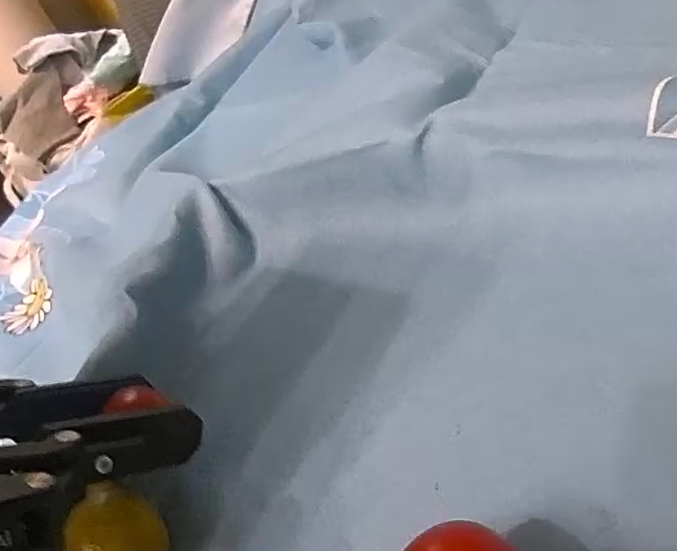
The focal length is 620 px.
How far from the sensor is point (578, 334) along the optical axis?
16.5cm

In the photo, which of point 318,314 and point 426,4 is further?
point 426,4

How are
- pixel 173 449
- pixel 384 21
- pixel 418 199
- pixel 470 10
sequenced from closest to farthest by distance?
1. pixel 173 449
2. pixel 418 199
3. pixel 470 10
4. pixel 384 21

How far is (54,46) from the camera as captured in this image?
67.9 centimetres

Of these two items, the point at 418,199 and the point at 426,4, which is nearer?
the point at 418,199

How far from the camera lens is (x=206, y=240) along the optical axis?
10.73 inches

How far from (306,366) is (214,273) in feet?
0.265

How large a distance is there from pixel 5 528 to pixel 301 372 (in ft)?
0.387

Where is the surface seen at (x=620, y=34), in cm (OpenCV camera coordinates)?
(13.6, -13.3, 28.2)

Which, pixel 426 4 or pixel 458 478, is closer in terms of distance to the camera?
pixel 458 478

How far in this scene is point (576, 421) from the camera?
146 mm

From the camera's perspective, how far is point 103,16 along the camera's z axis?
110.2cm

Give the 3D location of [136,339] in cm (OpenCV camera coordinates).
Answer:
(-8.0, 2.2, 23.4)

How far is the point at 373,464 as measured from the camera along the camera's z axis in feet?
0.552

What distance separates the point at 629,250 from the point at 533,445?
72 millimetres

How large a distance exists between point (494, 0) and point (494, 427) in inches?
12.89

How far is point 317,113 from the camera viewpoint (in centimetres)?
29.6

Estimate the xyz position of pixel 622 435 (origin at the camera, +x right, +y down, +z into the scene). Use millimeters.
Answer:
(69, 38, 137)

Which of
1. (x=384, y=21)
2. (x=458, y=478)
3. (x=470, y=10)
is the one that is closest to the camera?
(x=458, y=478)

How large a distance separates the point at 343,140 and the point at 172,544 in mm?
166

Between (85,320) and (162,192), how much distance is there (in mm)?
73

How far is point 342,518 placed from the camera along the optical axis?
16.0cm

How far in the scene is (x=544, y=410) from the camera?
0.502 ft
